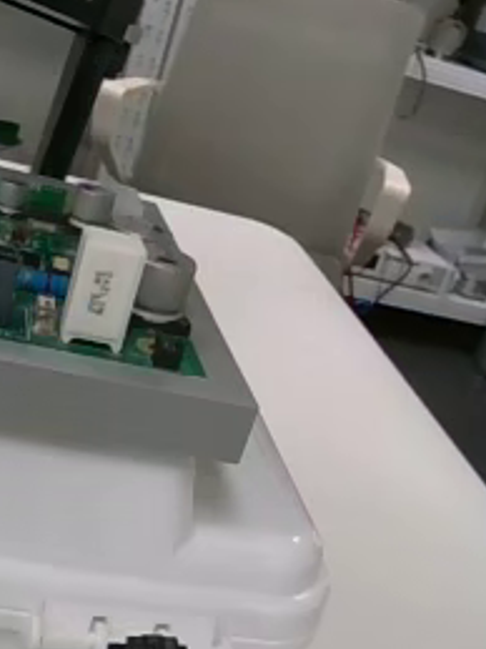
pixel (374, 507) or pixel (16, 78) nearer to camera

Of the two, pixel (374, 507) and pixel (16, 78), the one nearest the camera is pixel (374, 507).

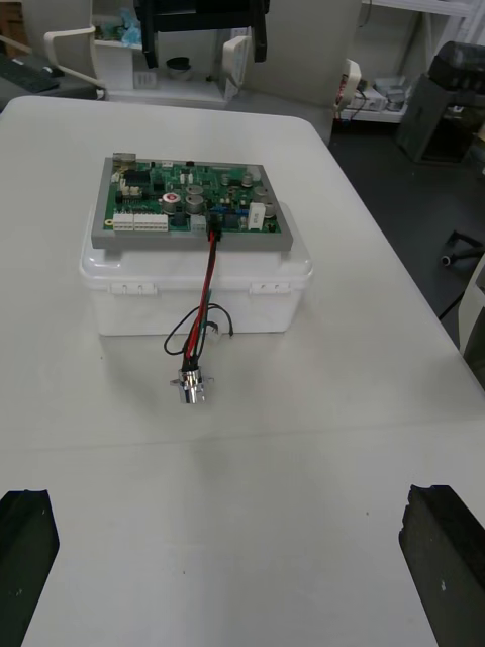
pixel (75, 629) or pixel (202, 405) nearer to camera

Of the two, pixel (75, 629) and pixel (202, 405), the one nearest the camera is pixel (75, 629).

